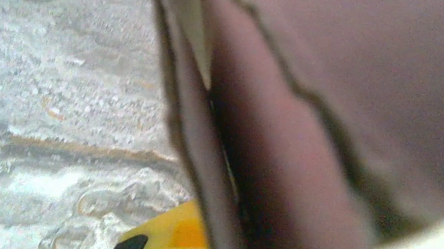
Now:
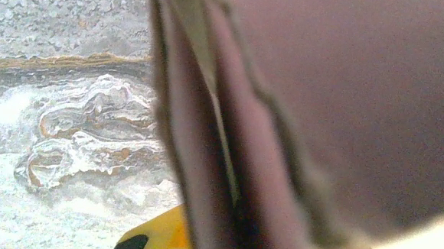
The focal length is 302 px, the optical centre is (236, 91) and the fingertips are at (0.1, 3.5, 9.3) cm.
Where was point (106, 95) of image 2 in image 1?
[142, 185]
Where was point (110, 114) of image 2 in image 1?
[141, 202]
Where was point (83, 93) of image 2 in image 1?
[124, 181]
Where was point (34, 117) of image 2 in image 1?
[76, 194]
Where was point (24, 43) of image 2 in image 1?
[90, 133]
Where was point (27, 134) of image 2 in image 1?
[65, 209]
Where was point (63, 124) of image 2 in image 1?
[99, 205]
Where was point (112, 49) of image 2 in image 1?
[157, 148]
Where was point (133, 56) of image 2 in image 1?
[172, 157]
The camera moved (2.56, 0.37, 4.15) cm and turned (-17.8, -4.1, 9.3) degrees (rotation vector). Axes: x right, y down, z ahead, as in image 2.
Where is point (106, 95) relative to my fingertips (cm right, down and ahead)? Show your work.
Same point in image 1: (142, 185)
Lens distortion: small
Corrected for the turn = (142, 185) rotated by (17.8, 4.1, -9.3) degrees = (177, 99)
Disparity in x = 177 − 106 = 71 px
Pixels from centre = 177 − 236 = -59 px
Depth = (focal length × move right − pixels from centre × move ahead) / disparity = (302 × 2.56 − (-59) × 4.15) / 71 = (773.12 − (-244.85)) / 71 = 1017.97 / 71 = 14.3 cm
Right of the camera = (x − centre x) × depth / focal length = (106 − 236) × 14.3 / 302 = -6.2 cm
Down from the camera = (y − centre y) × depth / focal length = (95 − 91) × 14.3 / 302 = 0.2 cm
Offset = (right, down, depth) − fingertips = (-6.2, 0.2, 14.3) − (0.1, 3.5, 9.3) = (-6.3, -3.3, 5.0) cm
Between the fingers? no
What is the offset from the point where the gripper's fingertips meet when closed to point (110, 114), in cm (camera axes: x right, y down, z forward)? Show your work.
Same point in image 1: (141, 202)
Lens distortion: small
Corrected for the turn = (141, 202) rotated by (17.8, 4.1, -9.3) degrees = (180, 114)
Disparity in x = 180 − 110 = 70 px
Pixels from centre = 180 − 236 = -56 px
Depth = (focal length × move right − pixels from centre × move ahead) / disparity = (302 × 2.56 − (-56) × 4.15) / 70 = (773.12 − (-232.4)) / 70 = 1005.52 / 70 = 14.4 cm
Right of the camera = (x − centre x) × depth / focal length = (110 − 236) × 14.4 / 302 = -6.0 cm
Down from the camera = (y − centre y) × depth / focal length = (114 − 91) × 14.4 / 302 = 1.1 cm
Offset = (right, down, depth) − fingertips = (-6.0, 1.1, 14.4) − (0.1, 3.5, 9.3) = (-6.1, -2.4, 5.1) cm
Between the fingers? no
